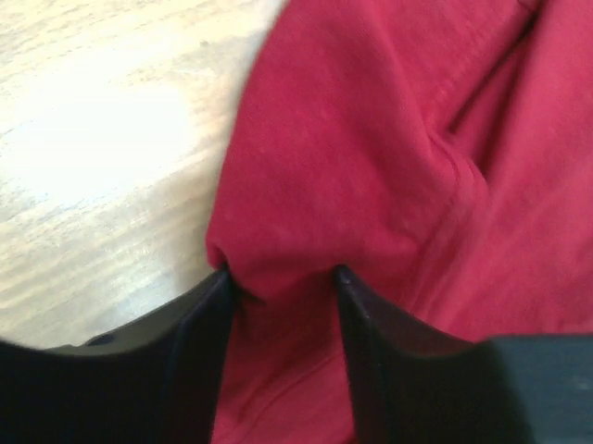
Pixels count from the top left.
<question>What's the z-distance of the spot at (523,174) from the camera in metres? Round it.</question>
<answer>About 0.17m.</answer>
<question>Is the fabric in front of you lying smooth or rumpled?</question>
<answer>Rumpled, with folds</answer>
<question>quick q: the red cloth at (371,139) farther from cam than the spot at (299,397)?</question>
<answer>No.</answer>
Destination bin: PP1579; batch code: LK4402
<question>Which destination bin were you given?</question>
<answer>PP1579</answer>
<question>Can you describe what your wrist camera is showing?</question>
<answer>Two dark gripper fingers are over a rumpled red cloth lying on a light wood-grain surface.</answer>
